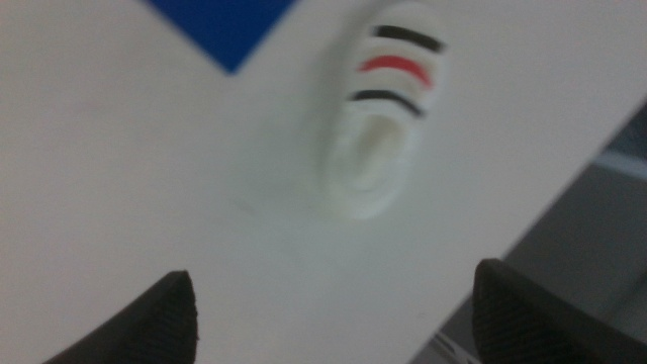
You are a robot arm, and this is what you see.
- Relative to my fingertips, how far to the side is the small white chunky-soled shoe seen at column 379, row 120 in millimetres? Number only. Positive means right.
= +26
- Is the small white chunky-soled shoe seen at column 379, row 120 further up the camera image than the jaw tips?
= yes
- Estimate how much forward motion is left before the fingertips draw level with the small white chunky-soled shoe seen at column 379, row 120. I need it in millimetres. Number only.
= 144
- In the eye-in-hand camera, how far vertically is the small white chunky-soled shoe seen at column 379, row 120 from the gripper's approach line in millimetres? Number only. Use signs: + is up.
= +10
